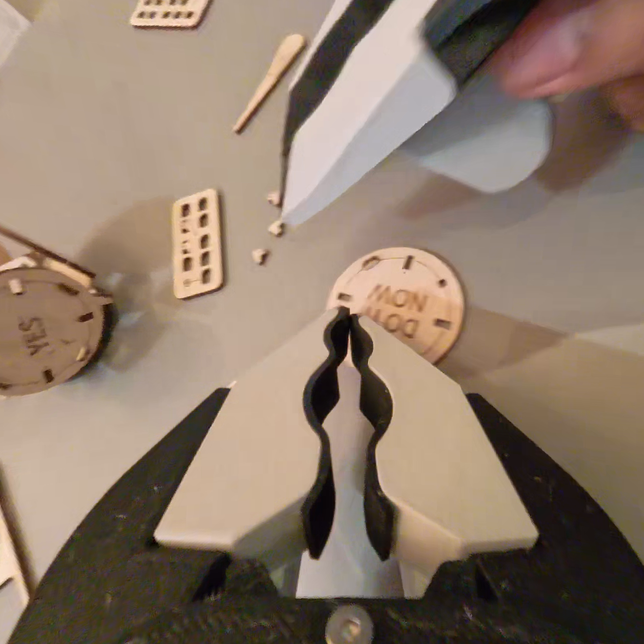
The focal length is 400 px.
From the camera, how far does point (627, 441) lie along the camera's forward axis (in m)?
0.113

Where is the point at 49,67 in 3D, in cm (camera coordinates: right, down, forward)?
(-17.7, -16.6, 30.4)

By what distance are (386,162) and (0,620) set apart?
258 mm

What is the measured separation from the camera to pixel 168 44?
26.4 cm

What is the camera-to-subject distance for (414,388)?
0.095 m

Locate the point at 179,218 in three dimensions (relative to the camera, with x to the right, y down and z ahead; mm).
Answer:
(-67, -48, 210)

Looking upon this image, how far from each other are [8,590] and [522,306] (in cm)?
24.5

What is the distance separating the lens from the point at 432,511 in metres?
0.064

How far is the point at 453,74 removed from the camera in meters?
0.085

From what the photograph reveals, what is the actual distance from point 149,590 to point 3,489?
19.4 cm

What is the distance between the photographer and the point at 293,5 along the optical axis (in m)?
0.235

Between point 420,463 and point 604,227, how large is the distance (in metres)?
0.120

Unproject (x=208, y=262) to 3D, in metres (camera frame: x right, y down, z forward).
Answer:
(-0.051, -0.026, 0.199)

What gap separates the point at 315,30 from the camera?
223 millimetres

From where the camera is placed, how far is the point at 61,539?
0.178 metres

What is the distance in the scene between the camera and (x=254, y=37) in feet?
0.780

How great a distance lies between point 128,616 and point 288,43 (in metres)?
0.246
